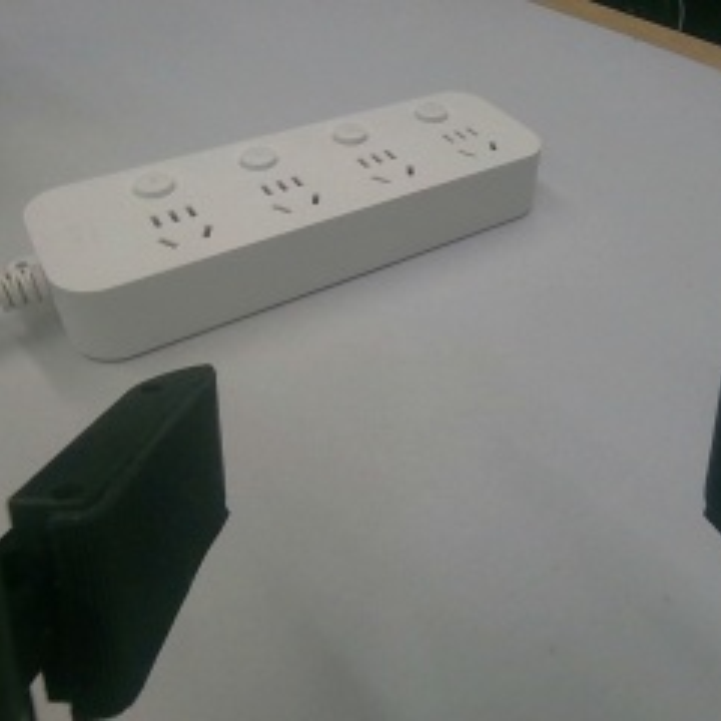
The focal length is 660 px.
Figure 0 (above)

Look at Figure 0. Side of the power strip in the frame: left.
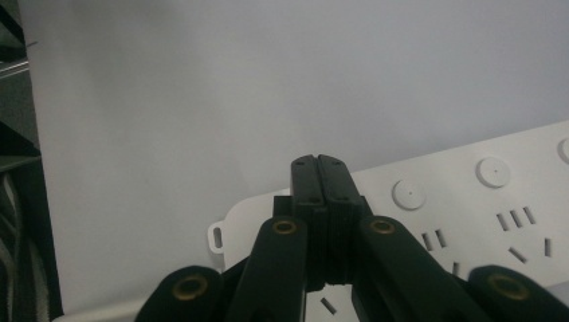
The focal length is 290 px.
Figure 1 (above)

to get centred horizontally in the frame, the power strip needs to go left.
